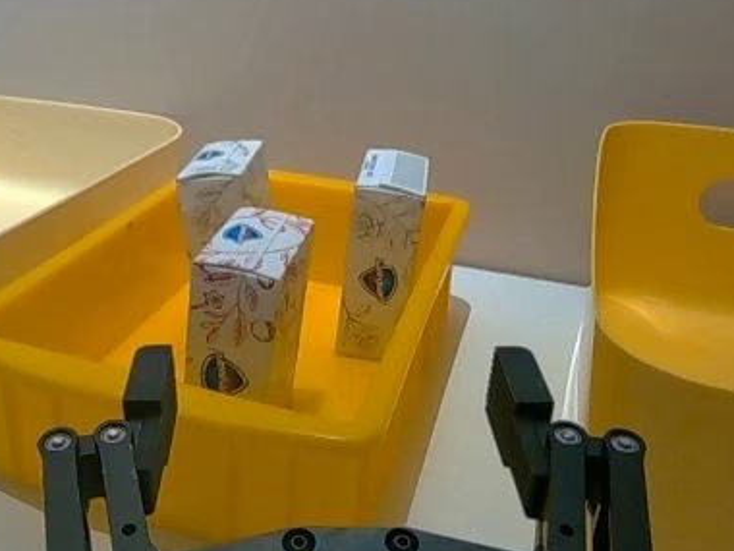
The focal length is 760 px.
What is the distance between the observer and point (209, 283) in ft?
0.932

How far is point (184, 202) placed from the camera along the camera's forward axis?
37.6 centimetres

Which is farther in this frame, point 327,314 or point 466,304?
point 466,304

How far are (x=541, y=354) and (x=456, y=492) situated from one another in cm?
13.1

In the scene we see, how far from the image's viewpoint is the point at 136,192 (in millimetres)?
468

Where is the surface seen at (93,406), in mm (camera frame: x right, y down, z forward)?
(-97, 47, 265)

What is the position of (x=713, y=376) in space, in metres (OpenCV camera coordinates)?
(0.191, 0.055, 0.446)

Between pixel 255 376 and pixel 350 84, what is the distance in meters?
0.273

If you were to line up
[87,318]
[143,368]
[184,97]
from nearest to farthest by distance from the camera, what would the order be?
[143,368], [87,318], [184,97]

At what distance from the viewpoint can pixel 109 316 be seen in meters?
0.395

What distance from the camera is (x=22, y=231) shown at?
0.365 metres

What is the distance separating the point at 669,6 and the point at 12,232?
0.382 metres

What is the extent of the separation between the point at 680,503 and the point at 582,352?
22.2 cm

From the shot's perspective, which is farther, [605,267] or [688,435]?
[605,267]

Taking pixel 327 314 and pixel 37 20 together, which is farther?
pixel 37 20

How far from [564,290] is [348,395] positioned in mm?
197

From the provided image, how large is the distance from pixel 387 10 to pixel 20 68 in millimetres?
309

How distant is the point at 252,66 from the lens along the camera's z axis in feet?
1.722

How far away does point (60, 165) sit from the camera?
1.940 ft

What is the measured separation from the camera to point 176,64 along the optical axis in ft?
1.772

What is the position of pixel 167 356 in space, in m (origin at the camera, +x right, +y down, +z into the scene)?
(-0.044, 0.018, 0.163)

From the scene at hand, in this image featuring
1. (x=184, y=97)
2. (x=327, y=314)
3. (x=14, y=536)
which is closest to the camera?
(x=14, y=536)

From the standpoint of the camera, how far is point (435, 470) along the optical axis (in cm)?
35.2
